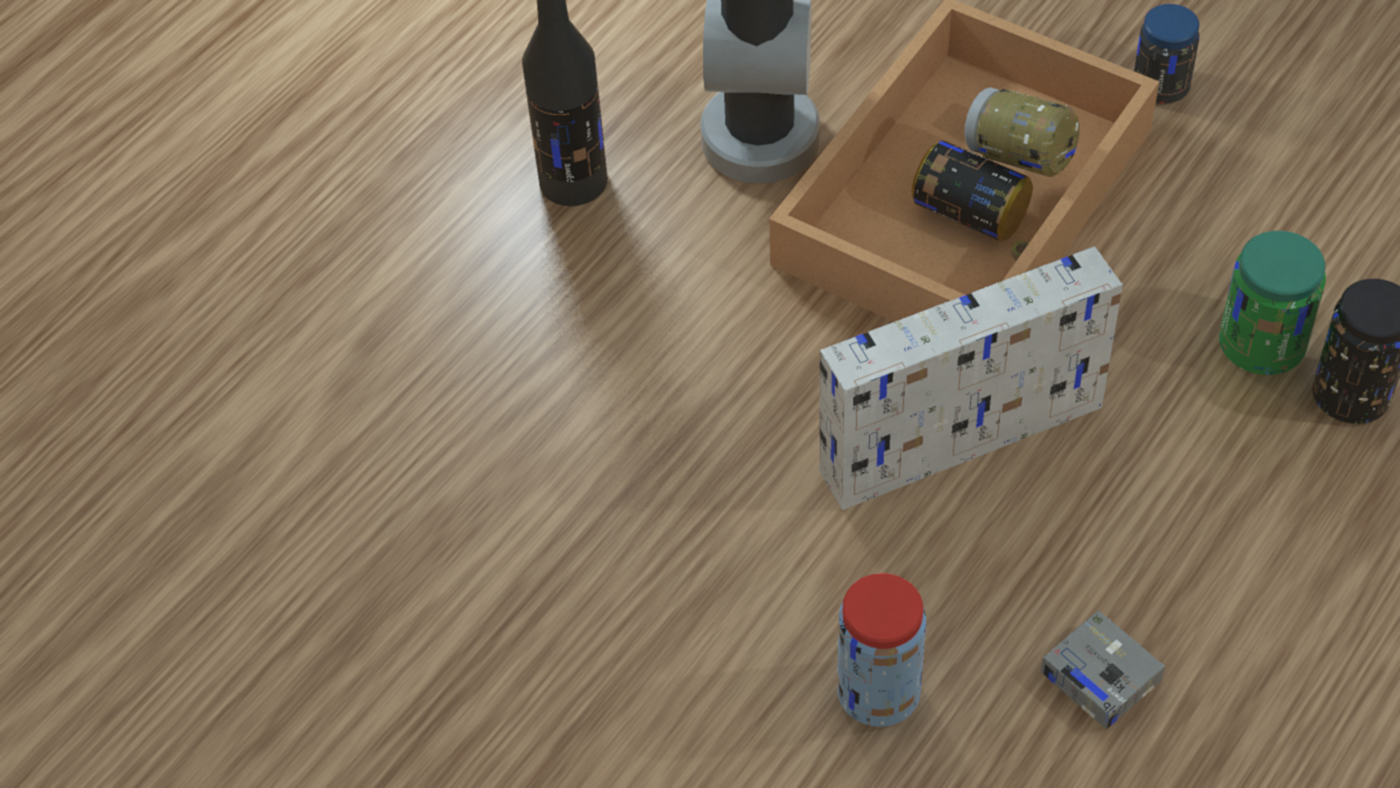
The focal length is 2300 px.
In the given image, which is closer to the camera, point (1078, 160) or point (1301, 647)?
point (1301, 647)

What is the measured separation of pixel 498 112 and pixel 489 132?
1.24 inches

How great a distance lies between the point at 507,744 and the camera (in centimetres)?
211.7

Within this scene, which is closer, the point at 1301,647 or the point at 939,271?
the point at 1301,647

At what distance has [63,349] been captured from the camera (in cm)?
241.6

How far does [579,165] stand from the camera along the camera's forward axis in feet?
8.065

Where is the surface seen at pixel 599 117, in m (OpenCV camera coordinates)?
(-0.106, -0.293, 2.438)

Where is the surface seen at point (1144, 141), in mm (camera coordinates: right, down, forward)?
(489, -278, 2532)

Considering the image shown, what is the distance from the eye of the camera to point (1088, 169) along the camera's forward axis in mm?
2410

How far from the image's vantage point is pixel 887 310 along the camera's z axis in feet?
7.829

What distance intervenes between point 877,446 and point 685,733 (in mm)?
329

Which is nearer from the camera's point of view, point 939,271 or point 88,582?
point 88,582

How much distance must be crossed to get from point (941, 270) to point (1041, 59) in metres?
0.289

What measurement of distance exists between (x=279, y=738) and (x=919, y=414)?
670 millimetres

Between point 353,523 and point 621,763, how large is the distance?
0.381 metres

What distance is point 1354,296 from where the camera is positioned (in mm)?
2208

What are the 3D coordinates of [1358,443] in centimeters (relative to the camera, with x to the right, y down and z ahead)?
(65.2, 4.9, 228.0)

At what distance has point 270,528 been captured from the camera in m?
2.270

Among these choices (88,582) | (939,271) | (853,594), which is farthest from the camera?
(939,271)

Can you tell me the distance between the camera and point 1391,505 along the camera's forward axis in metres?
2.235

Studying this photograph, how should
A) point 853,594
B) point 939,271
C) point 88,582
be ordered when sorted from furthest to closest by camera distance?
point 939,271 > point 88,582 > point 853,594

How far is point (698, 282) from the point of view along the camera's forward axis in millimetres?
2436

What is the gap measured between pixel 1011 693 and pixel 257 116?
109.5 cm
